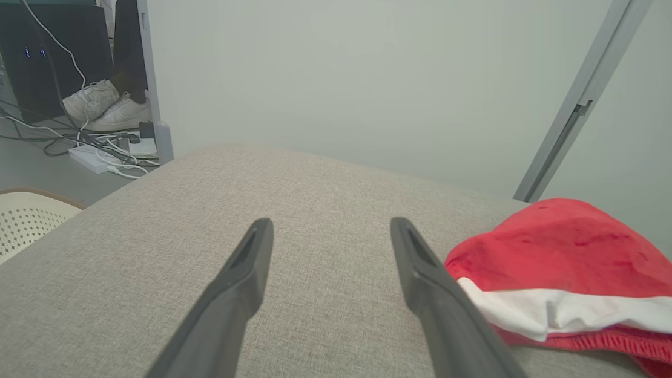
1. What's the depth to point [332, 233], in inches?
It's about 11.5 inches away.
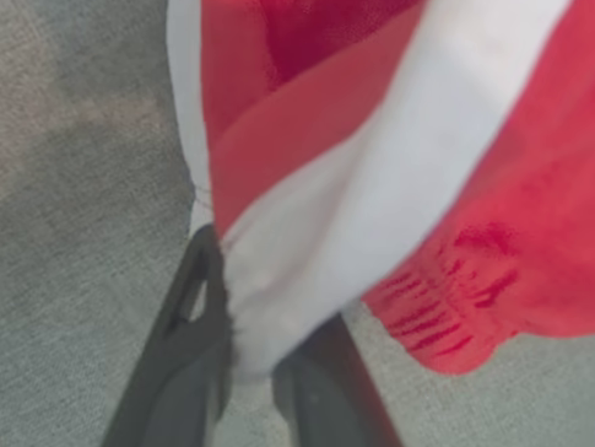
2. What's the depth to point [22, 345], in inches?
It's about 6.0 inches away.
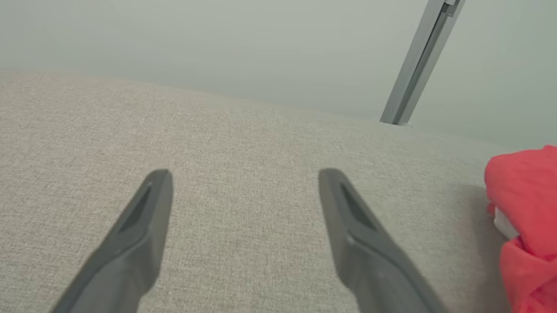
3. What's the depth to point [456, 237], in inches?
It's about 11.3 inches away.
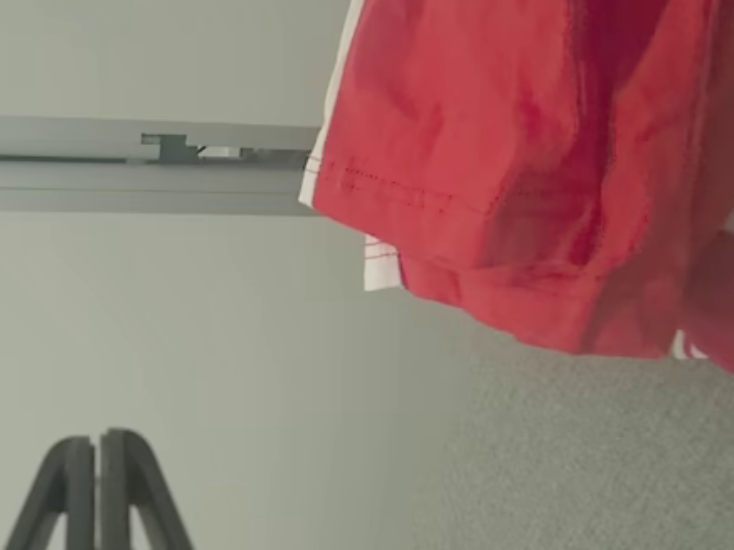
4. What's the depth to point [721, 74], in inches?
It's about 8.0 inches away.
